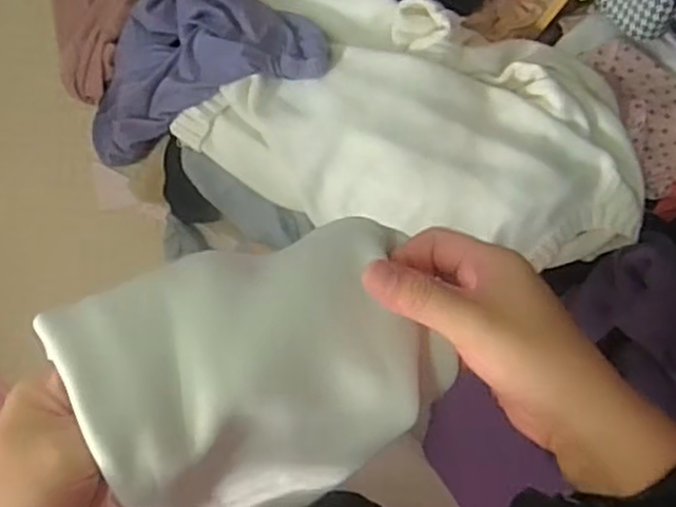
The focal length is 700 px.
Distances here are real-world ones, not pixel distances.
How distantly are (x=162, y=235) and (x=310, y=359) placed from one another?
1.158m

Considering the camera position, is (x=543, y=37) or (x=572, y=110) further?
(x=543, y=37)

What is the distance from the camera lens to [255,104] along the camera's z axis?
1.292 meters

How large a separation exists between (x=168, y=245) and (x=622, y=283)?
877 mm

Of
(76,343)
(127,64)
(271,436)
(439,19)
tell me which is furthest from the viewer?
(127,64)

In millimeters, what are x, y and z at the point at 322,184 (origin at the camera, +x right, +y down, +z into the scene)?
(-26, -118, 1224)

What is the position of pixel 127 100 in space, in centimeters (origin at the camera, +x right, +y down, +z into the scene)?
(-41.0, -29.8, 139.1)

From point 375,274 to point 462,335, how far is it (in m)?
0.048

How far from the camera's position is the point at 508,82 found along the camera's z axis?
50.69 inches

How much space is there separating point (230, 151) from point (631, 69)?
77.4 centimetres

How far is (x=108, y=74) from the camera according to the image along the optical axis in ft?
4.717

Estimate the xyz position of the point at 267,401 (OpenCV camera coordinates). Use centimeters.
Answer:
(-3.1, 6.6, 31.1)

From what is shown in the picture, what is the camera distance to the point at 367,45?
4.252 feet

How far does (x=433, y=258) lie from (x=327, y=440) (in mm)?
107

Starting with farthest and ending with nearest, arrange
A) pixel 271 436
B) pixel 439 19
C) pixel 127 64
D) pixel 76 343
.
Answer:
pixel 127 64 > pixel 439 19 > pixel 271 436 > pixel 76 343

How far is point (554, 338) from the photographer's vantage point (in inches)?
11.92

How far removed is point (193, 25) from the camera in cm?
131.4

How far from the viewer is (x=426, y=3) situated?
48.67 inches

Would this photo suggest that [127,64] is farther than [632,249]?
Yes

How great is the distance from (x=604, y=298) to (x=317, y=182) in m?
0.562

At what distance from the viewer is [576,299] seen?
4.132 feet

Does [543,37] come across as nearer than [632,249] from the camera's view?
No

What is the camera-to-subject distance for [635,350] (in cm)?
123.5
